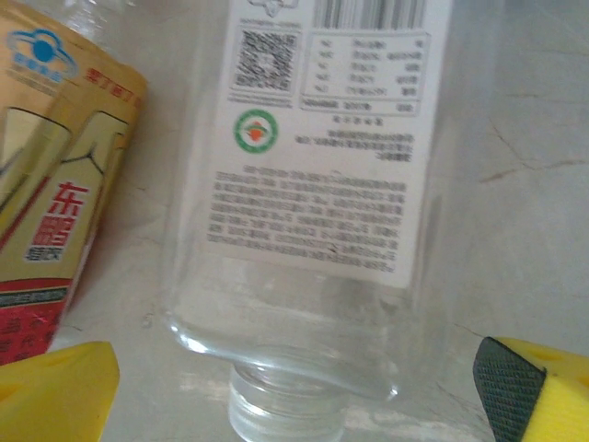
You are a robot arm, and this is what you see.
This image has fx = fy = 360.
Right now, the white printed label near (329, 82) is 7 cm from the gripper tips.
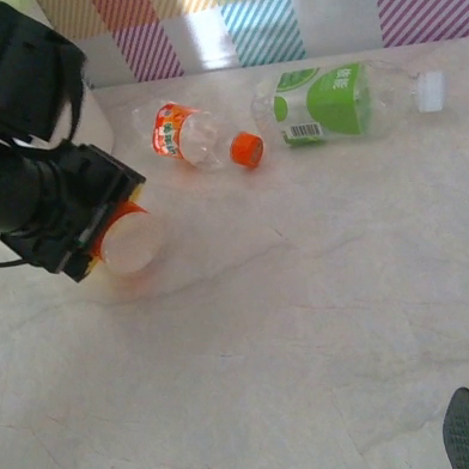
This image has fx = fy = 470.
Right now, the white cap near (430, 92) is 37 cm from the gripper tips.
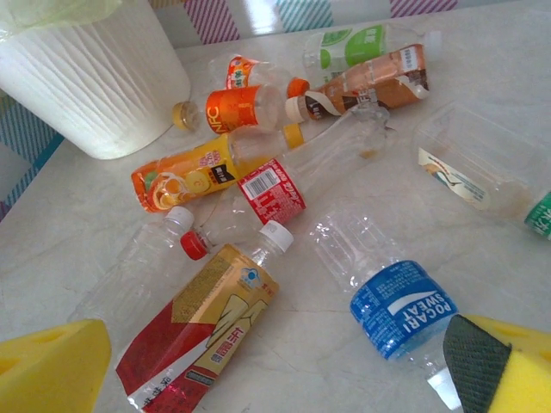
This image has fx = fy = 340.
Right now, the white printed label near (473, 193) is 25 cm from the gripper tips.
